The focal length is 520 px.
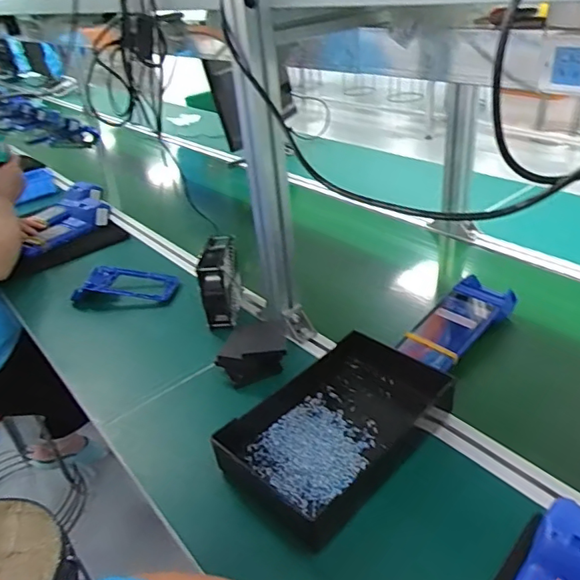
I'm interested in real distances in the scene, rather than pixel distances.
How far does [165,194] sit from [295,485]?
2028mm

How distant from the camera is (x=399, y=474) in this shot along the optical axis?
59.1 cm

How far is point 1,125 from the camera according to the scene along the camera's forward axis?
211.7cm

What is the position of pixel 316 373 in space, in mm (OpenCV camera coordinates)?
(34, 108, 678)

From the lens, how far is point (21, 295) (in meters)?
1.01

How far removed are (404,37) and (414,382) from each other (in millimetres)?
428

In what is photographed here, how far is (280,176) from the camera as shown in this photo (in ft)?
2.33

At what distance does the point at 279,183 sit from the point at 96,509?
113.6 centimetres

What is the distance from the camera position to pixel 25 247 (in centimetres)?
106.9

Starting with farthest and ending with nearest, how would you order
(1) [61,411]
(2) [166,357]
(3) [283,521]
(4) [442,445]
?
1. (1) [61,411]
2. (2) [166,357]
3. (4) [442,445]
4. (3) [283,521]

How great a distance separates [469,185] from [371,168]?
729mm

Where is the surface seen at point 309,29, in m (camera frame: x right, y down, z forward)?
(0.025, -0.335, 0.673)

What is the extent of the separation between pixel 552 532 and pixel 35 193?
1322mm

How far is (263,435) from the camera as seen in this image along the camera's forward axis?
629 millimetres

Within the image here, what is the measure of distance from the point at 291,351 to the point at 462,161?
0.52 meters

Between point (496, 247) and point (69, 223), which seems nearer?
point (496, 247)

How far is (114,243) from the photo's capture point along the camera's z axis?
113.2 centimetres

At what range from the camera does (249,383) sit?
0.73m

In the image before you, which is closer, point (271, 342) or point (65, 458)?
point (271, 342)

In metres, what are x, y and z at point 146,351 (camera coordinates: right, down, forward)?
(-0.223, 0.096, 0.812)

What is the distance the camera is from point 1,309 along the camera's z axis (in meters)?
1.03

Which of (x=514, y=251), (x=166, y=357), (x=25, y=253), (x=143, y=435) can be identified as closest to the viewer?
(x=143, y=435)

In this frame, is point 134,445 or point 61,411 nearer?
point 134,445
